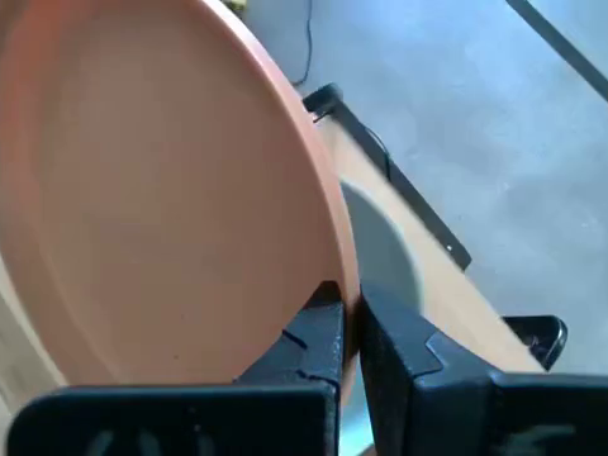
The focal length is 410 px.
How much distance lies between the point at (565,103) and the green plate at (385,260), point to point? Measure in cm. ~161.1cm.
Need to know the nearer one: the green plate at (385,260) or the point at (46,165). The point at (46,165).
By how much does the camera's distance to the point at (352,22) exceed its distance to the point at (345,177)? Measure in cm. ~123.7cm.
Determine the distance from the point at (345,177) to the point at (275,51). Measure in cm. ~133.2cm.
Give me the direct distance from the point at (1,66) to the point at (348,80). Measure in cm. ~141.0cm.
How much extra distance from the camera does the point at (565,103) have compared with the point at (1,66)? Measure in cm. ~133.5cm.
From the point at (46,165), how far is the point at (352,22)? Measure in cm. ~157.3cm.
